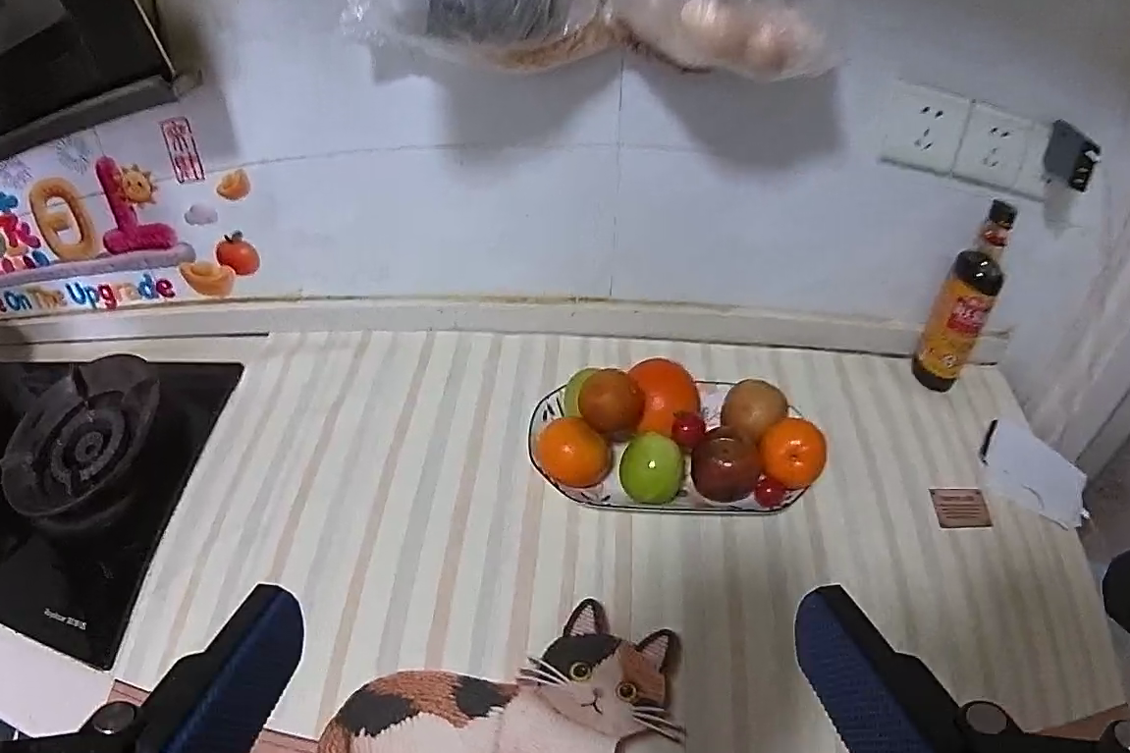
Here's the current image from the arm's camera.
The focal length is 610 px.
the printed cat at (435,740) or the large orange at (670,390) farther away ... the large orange
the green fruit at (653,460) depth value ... 50.0 cm
